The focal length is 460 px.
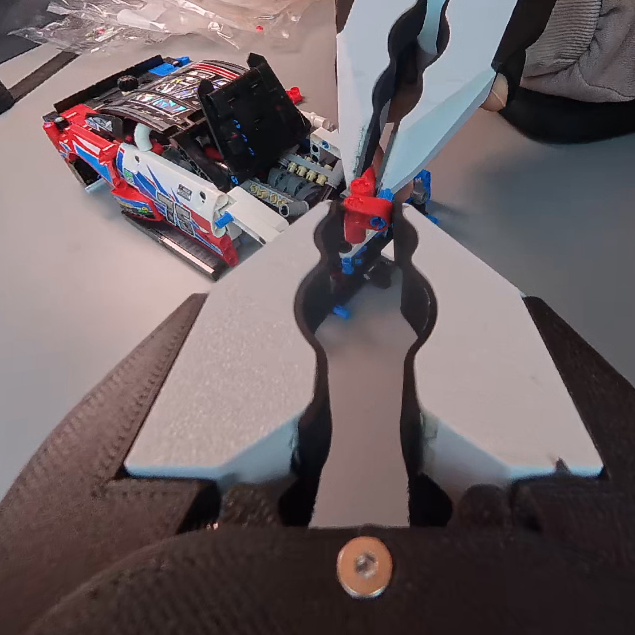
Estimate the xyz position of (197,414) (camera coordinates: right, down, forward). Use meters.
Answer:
(-0.018, 0.014, 0.077)

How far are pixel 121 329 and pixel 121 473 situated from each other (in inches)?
8.15

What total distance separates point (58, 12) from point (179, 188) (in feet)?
1.385

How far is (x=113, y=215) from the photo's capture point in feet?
1.063

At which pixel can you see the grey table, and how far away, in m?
(27, 356), 0.263 m

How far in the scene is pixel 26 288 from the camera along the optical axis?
29.5 cm

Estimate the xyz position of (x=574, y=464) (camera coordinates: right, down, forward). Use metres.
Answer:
(0.037, 0.020, 0.065)

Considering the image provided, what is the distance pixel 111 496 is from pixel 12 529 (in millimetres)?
11

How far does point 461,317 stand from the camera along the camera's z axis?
88mm

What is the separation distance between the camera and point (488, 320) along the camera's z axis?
8.7 centimetres

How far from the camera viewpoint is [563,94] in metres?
0.279

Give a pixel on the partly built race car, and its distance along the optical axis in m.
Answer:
(187, 154), 0.242 m

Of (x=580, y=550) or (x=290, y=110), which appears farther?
(x=290, y=110)

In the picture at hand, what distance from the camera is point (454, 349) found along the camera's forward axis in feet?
0.269

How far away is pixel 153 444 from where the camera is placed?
0.073 meters

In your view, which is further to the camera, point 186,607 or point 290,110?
point 290,110

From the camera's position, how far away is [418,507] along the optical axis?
181mm

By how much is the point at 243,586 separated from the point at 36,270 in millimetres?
303
